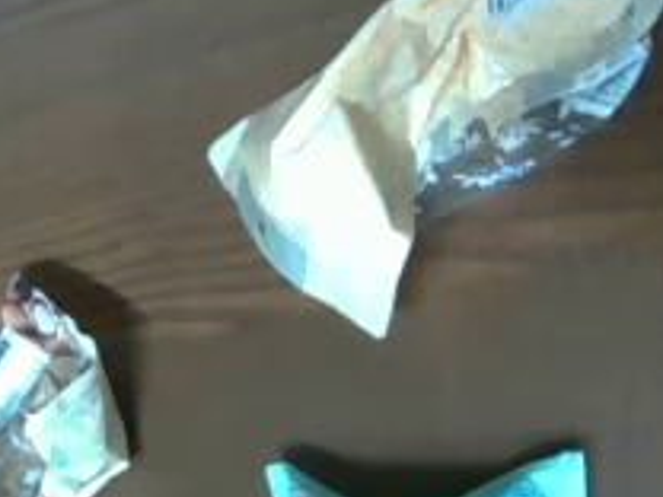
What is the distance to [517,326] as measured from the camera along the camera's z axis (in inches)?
17.00

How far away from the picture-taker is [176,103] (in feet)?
1.716

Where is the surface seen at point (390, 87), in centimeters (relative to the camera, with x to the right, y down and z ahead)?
(2.1, -6.3, 42.8)

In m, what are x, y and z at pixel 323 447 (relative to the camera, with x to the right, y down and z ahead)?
(-0.004, 0.085, 0.445)

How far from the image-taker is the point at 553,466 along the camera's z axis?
0.391 meters

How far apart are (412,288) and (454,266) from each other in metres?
0.019

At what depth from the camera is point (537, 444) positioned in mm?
416

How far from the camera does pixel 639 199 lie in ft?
1.412

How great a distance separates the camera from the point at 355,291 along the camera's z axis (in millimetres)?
414

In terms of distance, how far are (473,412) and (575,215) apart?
88 mm

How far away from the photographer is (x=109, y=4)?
55.9cm

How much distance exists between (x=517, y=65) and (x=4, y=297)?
0.918 ft

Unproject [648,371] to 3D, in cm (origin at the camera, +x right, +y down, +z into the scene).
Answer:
(11.6, 4.7, 41.0)

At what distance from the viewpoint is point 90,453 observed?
0.445m

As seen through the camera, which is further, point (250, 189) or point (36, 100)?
point (36, 100)

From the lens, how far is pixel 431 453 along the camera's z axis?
42.8 centimetres

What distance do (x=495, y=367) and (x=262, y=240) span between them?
0.359 ft

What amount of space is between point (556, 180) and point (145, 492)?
0.740 feet

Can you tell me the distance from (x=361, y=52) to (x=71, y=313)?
0.199 metres
